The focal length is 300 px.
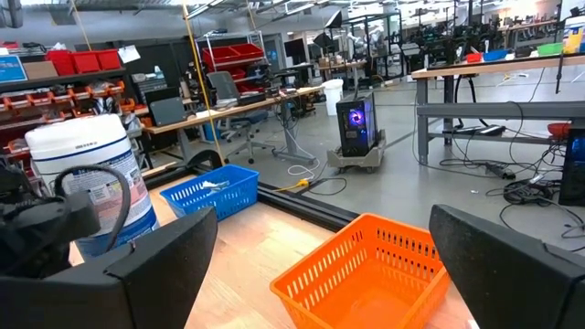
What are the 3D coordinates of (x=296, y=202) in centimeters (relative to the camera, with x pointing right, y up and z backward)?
(0.3, -6.1, -49.4)

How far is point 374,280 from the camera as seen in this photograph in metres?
0.323

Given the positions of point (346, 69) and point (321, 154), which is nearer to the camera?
point (321, 154)

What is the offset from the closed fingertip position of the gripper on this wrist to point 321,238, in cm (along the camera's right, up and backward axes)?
(2.7, -8.3, -30.4)

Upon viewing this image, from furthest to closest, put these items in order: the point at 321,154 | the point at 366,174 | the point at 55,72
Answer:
1. the point at 321,154
2. the point at 366,174
3. the point at 55,72

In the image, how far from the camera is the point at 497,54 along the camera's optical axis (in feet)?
5.180

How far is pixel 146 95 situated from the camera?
1.896m

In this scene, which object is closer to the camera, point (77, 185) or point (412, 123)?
point (77, 185)

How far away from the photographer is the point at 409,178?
2.253 m

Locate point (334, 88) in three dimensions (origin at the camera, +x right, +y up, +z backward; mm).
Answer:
(477, 940, -3568)

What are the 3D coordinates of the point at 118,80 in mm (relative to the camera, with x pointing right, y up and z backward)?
(-1194, 577, -1984)

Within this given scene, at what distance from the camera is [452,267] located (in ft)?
0.306

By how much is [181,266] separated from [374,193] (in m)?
2.158

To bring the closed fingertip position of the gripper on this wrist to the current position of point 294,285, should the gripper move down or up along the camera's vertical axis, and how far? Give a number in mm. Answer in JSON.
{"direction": "down", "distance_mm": 96}

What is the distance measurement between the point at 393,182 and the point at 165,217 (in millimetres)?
1953

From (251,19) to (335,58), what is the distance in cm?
131.7

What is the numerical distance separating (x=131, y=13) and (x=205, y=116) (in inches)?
107.17

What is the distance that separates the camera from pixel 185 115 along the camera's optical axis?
6.686 feet

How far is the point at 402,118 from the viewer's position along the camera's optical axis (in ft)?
12.125

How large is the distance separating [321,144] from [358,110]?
1.120m

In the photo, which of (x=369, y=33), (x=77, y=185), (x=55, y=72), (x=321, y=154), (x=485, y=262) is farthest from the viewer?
(x=369, y=33)

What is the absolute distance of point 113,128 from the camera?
1.089ft

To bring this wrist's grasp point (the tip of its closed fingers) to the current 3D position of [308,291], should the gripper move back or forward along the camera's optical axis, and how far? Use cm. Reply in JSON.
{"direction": "forward", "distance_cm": 18.2}

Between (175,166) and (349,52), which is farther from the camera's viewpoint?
(349,52)

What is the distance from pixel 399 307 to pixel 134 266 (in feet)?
0.930

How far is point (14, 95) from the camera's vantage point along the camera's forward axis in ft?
5.501

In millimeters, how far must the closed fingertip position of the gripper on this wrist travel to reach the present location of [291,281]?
192
